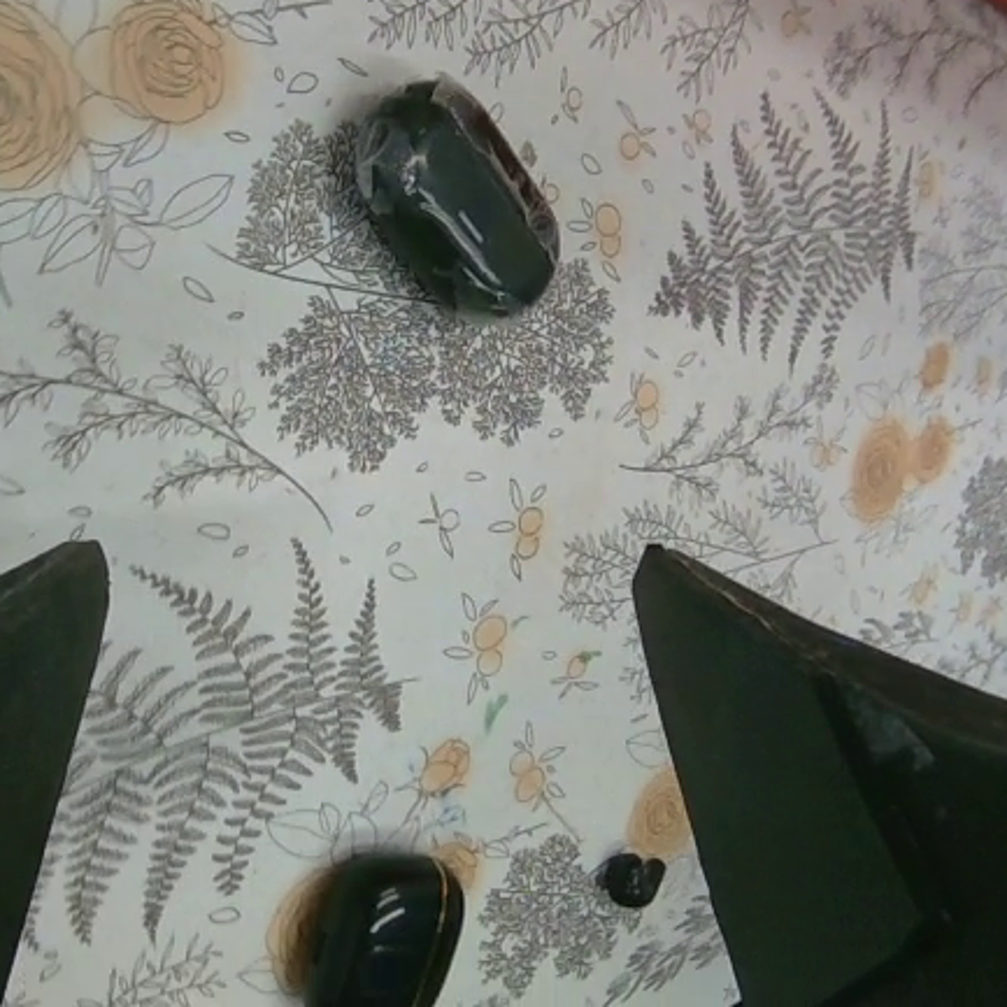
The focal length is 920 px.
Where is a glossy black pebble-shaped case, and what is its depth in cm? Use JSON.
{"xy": [456, 205], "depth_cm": 22.1}
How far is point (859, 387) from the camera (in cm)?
36.9
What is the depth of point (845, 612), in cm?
39.1
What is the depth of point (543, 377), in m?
0.278
